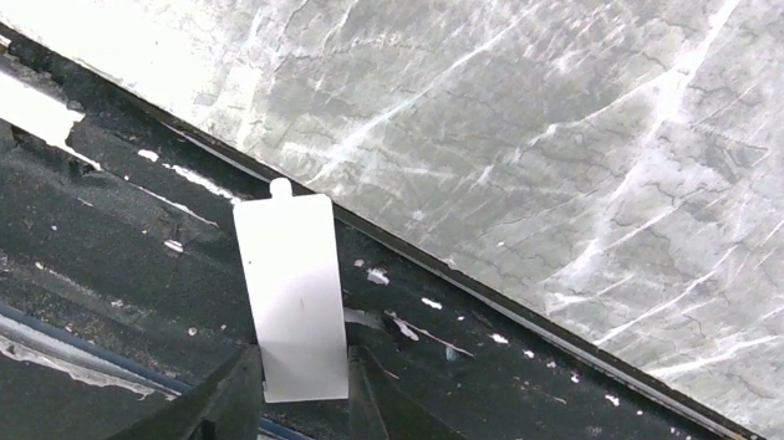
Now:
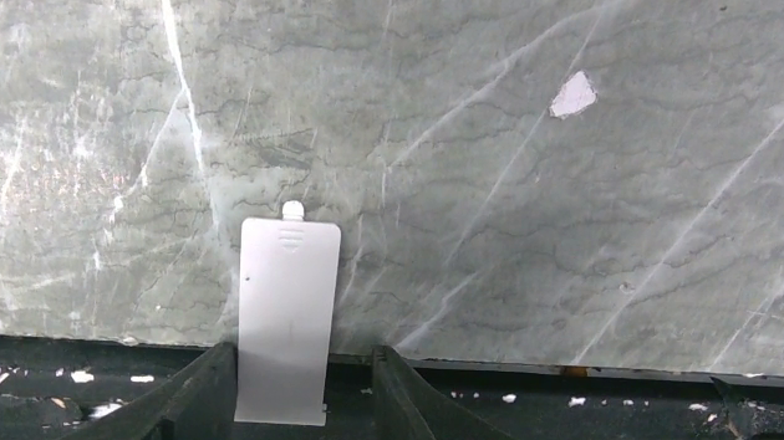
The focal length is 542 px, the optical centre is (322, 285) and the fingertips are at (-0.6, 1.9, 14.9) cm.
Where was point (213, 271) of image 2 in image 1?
[577, 234]
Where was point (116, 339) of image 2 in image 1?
[436, 256]
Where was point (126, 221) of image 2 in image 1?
[542, 151]
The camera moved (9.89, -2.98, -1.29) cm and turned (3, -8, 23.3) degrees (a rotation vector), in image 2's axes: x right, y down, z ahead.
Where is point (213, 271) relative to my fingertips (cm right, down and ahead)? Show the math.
In image 1: (577, 234)
Lens distortion: small
With the camera's turn undone = (577, 234) rotated by (-3, 8, -23.3) degrees = (632, 140)
Parallax in x = 632 - 213 = 419 px
Pixels from centre = 632 - 322 = 310 px
Depth = (focal length * move right - pixels from centre * move ahead) / parallax = (542 * 9.89 - 310 * (-1.29)) / 419 = (5360.38 - (-399.9)) / 419 = 5760.28 / 419 = 13.7 cm
Right of the camera = (x - centre x) * depth / focal length = (213 - 322) * 13.7 / 542 = -2.8 cm
Down from the camera = (y - centre y) * depth / focal length = (271 - 285) * 13.7 / 542 = -0.4 cm
Offset = (right, down, depth) - fingertips = (-2.8, -0.4, 13.7) - (-0.6, 1.9, 14.9) = (-2.2, -2.3, -1.2) cm
Between the fingers? no
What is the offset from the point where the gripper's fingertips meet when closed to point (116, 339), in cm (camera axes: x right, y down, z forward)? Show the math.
In image 1: (436, 256)
Lens distortion: small
With the camera's turn undone = (436, 256) rotated by (-3, 8, -23.3) degrees = (499, 223)
Parallax in x = 499 - 116 = 383 px
Pixels from centre = 499 - 322 = 177 px
Depth = (focal length * move right - pixels from centre * move ahead) / parallax = (542 * 9.89 - 177 * (-1.29)) / 383 = (5360.38 - (-228.33)) / 383 = 5588.71 / 383 = 14.6 cm
Right of the camera = (x - centre x) * depth / focal length = (116 - 322) * 14.6 / 542 = -5.5 cm
Down from the camera = (y - centre y) * depth / focal length = (339 - 285) * 14.6 / 542 = 1.5 cm
Offset = (right, down, depth) - fingertips = (-5.5, 1.5, 14.6) - (-0.6, 1.9, 14.9) = (-4.9, -0.4, -0.3) cm
Between the fingers? maybe
